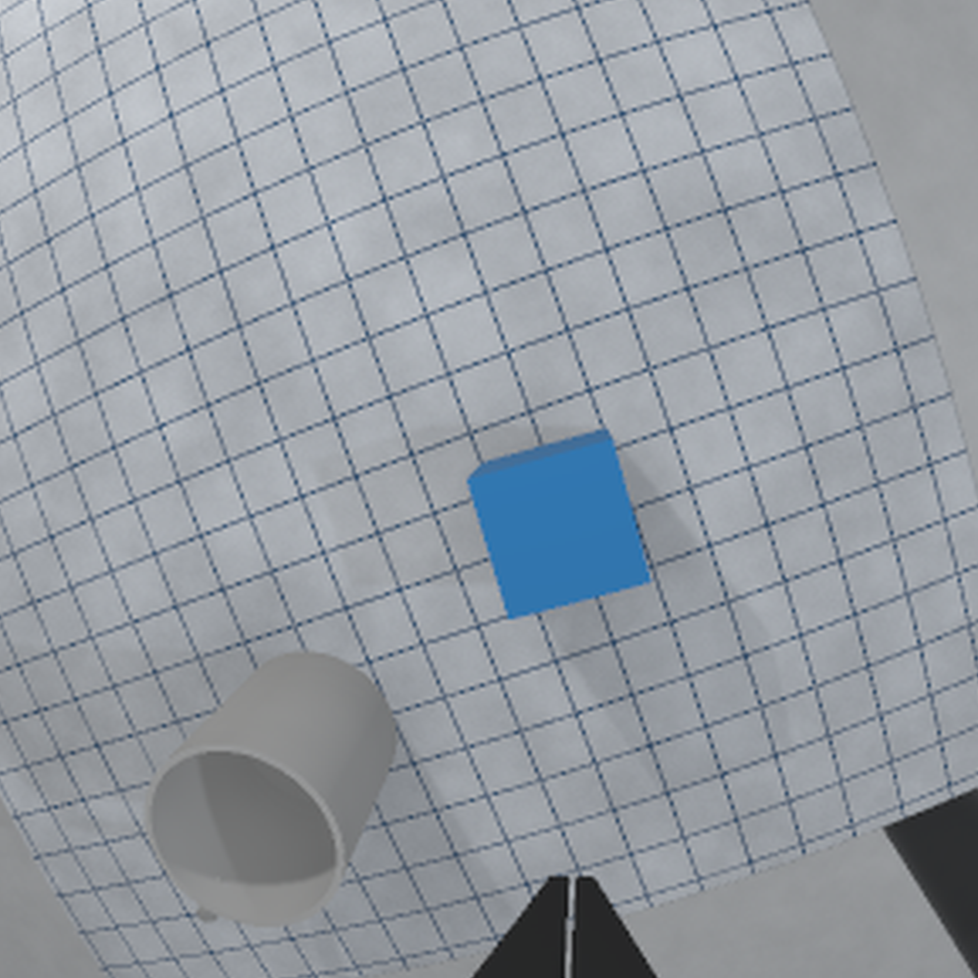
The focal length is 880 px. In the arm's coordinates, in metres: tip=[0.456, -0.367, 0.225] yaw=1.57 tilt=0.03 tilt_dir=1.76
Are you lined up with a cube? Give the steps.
Cube: at (560, 522)
Spot straight below the gripper: (571, 578)
Gap right in the image: about -0.005 m
Gap up in the image: about 0.036 m
Image right, in the arm's axes = (cos(yaw), sin(yaw)) = (cos(1.57), sin(1.57)) = (0.001, 1.000)
Image up, in the arm's axes = (-sin(yaw), cos(yaw)) = (-1.000, 0.001)
Move = gap right * image right + gap up * image up = -0.005 * (0.001, 1.000) + 0.036 * (-1.000, 0.001) = (-0.036, -0.005) m
Goal = tip + move = (0.456, -0.367) + (-0.036, -0.005) = (0.420, -0.372) m
Distance to move = sqrt((-0.036)^2 + (-0.005)^2) = 0.036 m
Lined up (within 0.02 m)? 0.036 >= 0.02, so no
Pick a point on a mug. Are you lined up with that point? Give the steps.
Mug: at (258, 813)
Spot straight below the gripper: (571, 578)
Gap right in the image: about -0.144 m
Gap up in the image: about -0.115 m
Image right, in the arm's axes = (cos(yaw), sin(yaw)) = (cos(1.57), sin(1.57)) = (0.001, 1.000)
Image up, in the arm's axes = (-sin(yaw), cos(yaw)) = (-1.000, 0.001)
Move = gap right * image right + gap up * image up = -0.144 * (0.001, 1.000) + (-0.115) * (-1.000, 0.001) = (0.115, -0.144) m
Goal = tip + move = (0.456, -0.367) + (0.115, -0.144) = (0.571, -0.511) m
Distance to move = sqrt(0.115^2 + (-0.144)^2) = 0.184 m
Lined up (within 0.02 m)? 0.184 >= 0.02, so no
